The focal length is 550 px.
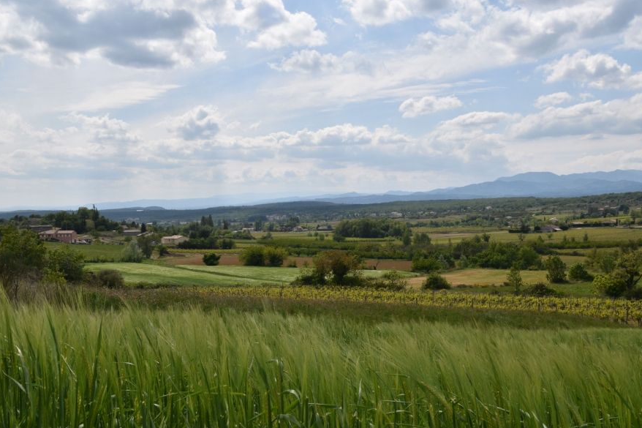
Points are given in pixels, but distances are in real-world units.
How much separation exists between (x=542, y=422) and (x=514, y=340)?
189 cm

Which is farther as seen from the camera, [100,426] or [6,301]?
[6,301]

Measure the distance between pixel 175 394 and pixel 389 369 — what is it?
1018 millimetres

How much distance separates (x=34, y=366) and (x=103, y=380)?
35 cm

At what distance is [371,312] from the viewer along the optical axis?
1889 cm

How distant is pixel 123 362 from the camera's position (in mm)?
2544

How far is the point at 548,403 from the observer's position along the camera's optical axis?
2.41 metres

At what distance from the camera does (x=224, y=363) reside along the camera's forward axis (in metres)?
2.34

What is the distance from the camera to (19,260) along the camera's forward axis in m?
28.3

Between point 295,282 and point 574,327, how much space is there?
119 ft

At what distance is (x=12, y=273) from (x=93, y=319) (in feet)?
42.1

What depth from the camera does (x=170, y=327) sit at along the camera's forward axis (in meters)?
3.33

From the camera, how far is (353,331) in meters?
5.99

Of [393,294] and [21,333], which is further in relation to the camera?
[393,294]

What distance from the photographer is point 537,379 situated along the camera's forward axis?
2367mm

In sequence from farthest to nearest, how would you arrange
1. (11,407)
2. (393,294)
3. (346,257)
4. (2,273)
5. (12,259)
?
(346,257) → (393,294) → (12,259) → (2,273) → (11,407)

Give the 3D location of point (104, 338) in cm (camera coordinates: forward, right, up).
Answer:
(281, -112, -65)

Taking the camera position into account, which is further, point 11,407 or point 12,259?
point 12,259

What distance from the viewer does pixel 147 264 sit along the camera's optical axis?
7286cm

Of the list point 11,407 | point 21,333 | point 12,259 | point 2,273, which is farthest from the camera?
point 12,259

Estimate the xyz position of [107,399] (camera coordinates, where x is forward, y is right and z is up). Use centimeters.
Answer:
(247, -97, -84)

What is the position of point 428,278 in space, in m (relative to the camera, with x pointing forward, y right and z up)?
(60.51, 11.88, -7.12)

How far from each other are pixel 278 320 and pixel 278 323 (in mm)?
169
